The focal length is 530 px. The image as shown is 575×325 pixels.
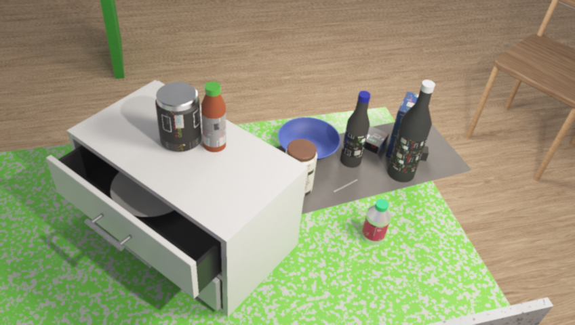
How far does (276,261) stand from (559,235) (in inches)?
63.00

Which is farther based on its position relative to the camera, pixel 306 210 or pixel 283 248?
pixel 306 210

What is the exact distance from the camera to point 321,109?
2768 mm

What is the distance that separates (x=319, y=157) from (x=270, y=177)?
0.437 meters

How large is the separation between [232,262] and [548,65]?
1.982 meters

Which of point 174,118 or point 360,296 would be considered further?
point 360,296

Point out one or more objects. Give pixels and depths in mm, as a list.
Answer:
- bottle (376,223): 1215 mm
- bowl (312,133): 1539 mm
- jar (178,116): 1010 mm

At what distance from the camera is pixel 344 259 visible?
4.051 feet

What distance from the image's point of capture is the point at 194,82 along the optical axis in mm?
2856

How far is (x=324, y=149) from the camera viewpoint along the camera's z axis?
4.908 ft

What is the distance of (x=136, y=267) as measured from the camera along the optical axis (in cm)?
118.0

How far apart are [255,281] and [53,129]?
177.1cm

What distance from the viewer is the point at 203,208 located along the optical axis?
0.979 meters

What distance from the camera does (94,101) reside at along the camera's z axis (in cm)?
268.1

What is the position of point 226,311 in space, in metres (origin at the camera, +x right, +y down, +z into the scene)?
(-0.128, 0.310, 1.098)

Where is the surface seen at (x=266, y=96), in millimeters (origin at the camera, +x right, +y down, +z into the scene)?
(-111, -354, 2814)

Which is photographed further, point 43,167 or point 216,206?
point 43,167

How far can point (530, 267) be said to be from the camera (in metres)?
2.125
